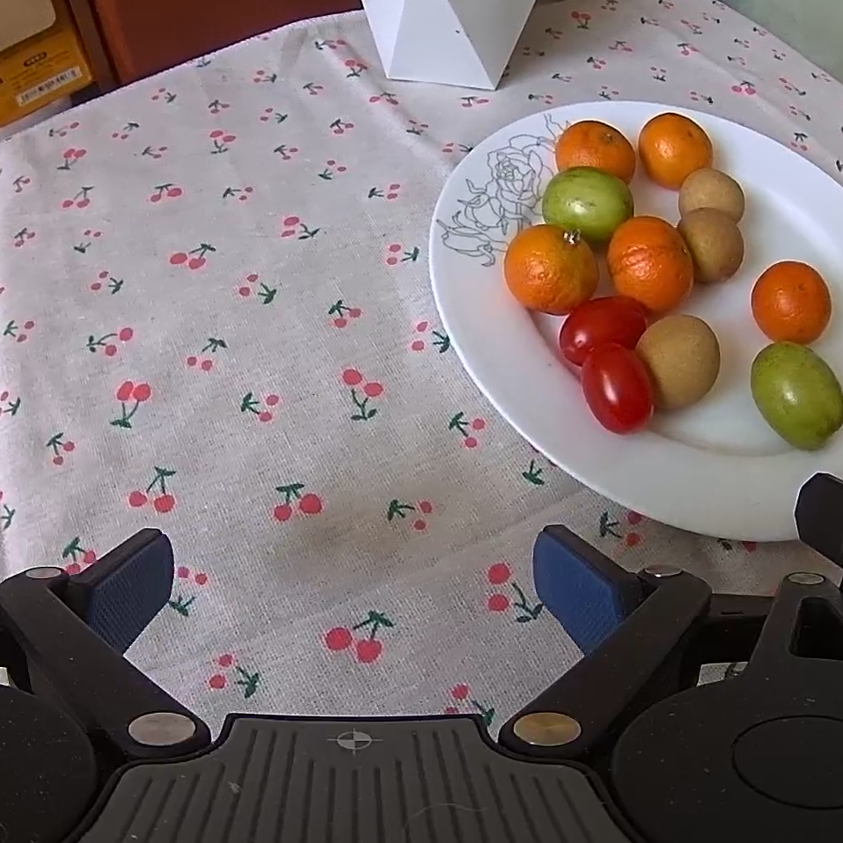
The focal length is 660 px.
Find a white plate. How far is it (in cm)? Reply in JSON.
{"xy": [708, 468], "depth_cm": 17.2}
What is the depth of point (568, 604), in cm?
12.2
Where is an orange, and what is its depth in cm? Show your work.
Pixel: (553, 269)
Edge pixels: (507, 250), (593, 293)
Span in pixels = √((593 - 507)² + (293 - 250)²) = 96 px
Actual span ≈ 3.0 cm
Distance from the camera = focal length × actual span / span in pixels = 660 × 3.0 / 96 = 20.6 cm
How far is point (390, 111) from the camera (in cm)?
28.8
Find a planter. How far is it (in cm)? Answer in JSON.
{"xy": [444, 11], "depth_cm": 25.7}
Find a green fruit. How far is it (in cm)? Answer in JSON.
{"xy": [796, 392], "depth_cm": 16.4}
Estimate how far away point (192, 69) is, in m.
0.319
